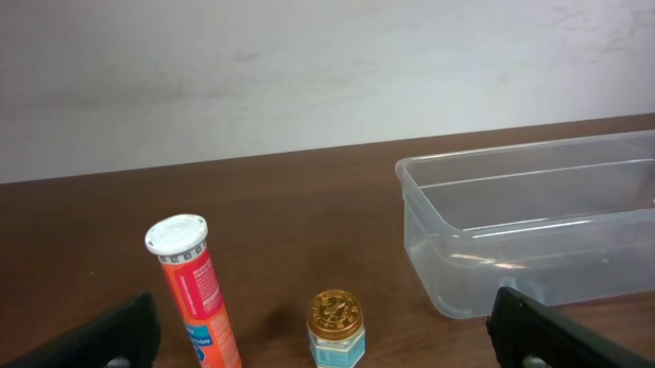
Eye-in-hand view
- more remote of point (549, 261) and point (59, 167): point (59, 167)
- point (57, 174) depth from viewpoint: 60 centimetres
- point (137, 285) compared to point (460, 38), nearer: point (137, 285)
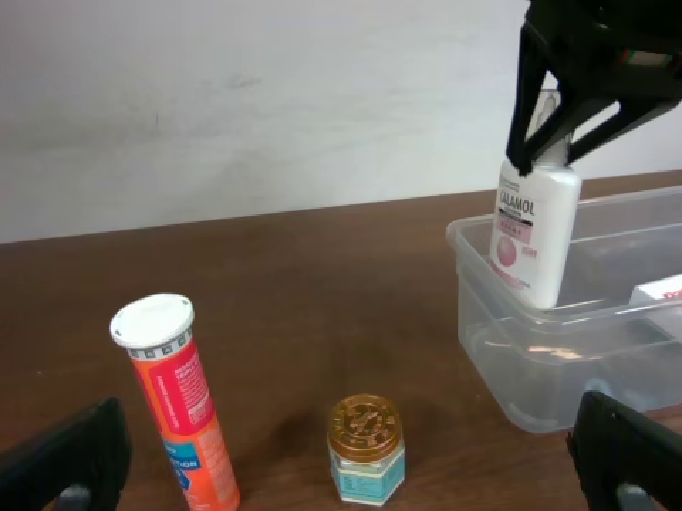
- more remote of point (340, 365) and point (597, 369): point (340, 365)
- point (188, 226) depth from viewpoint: 61 centimetres
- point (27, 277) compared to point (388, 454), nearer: point (388, 454)
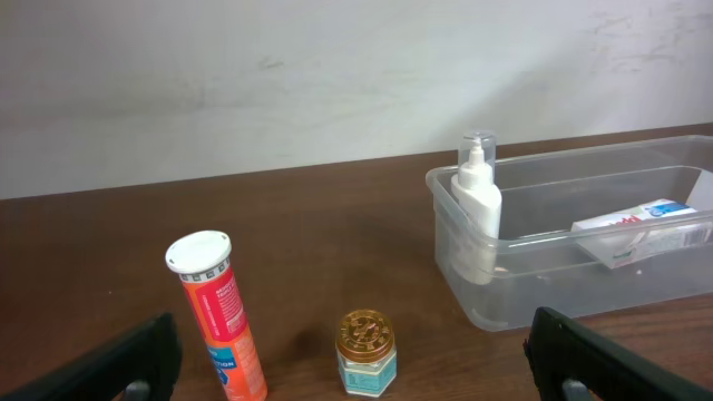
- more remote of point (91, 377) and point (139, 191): point (139, 191)
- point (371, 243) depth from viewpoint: 42 centimetres
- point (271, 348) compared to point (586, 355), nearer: point (586, 355)
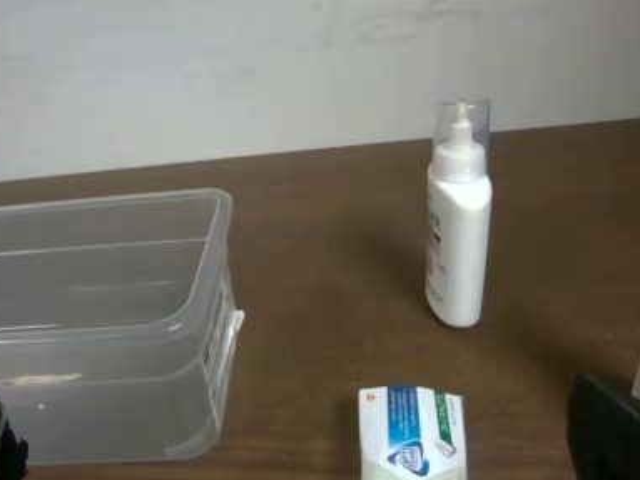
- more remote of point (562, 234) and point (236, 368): point (562, 234)
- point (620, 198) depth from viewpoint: 47 centimetres
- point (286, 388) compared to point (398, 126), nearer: point (286, 388)
